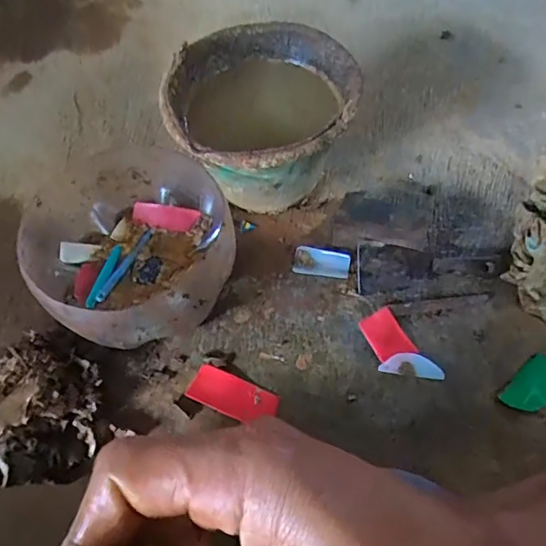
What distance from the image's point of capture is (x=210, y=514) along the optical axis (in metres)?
0.148

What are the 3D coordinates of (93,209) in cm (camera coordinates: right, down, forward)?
(-24.9, -8.8, 69.7)

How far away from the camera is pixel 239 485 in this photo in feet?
0.483

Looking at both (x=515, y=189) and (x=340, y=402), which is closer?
(x=340, y=402)

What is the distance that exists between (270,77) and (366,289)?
35.0 cm

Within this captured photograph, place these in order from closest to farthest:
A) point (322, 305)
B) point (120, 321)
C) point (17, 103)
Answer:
point (120, 321) < point (322, 305) < point (17, 103)

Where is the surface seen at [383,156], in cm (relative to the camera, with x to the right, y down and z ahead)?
(17.2, -18.1, 78.0)

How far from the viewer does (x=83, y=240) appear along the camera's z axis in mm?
684

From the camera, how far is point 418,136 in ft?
2.645

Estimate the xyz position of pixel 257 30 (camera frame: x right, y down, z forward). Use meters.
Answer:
(-0.023, -0.351, 0.727)

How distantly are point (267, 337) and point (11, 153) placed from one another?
0.564 meters

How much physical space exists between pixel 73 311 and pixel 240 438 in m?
0.418

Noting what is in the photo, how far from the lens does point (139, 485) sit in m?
0.152

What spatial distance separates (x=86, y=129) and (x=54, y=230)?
0.887 ft

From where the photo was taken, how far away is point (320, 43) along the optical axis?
704 mm

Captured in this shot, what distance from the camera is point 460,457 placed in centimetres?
55.3

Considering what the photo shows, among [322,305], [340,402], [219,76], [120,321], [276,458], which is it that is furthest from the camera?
[219,76]

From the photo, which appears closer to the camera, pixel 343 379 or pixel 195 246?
pixel 343 379

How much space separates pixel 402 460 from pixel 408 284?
0.727 ft

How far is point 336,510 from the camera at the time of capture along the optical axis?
0.142 metres

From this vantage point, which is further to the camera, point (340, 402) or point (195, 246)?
point (195, 246)

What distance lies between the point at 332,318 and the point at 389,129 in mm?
341

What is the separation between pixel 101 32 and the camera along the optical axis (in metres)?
1.086
